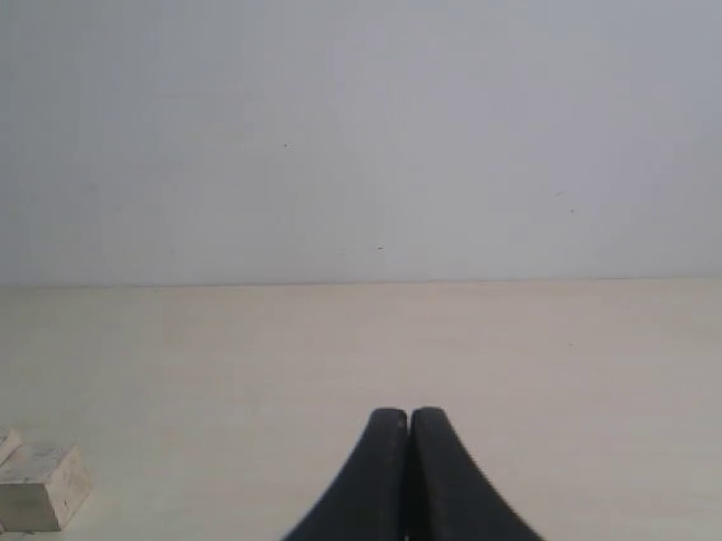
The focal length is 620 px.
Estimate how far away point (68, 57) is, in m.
0.65
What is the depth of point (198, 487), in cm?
43.5
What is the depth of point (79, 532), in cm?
40.2
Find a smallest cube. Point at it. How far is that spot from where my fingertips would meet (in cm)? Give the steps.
Where the fingertips would meet: pixel (402, 446), depth ≈ 12.0 cm
Smallest cube: pixel (41, 485), depth ≈ 39.0 cm
Ahead = object depth - fingertip depth = 39.0 - 12.0 = 27.0 cm
Right of the fingertips ≈ -22.4 cm
Down from the fingertips ≈ 9.5 cm
Total distance = √(ahead² + right² + down²) = √(27.0² + (-22.4)² + 9.5²) = 36.3 cm
